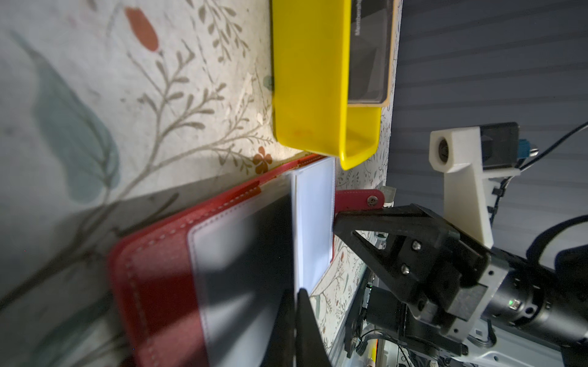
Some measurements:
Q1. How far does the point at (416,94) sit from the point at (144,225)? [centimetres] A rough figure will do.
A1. Roughly 68 cm in a straight line.

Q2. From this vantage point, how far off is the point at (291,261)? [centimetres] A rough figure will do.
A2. I'd estimate 12 cm.

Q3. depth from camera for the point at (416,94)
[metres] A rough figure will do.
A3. Roughly 0.57 m.

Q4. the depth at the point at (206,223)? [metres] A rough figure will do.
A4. Its depth is about 0.07 m.

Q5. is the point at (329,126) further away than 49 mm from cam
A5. Yep

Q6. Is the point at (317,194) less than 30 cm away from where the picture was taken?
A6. Yep

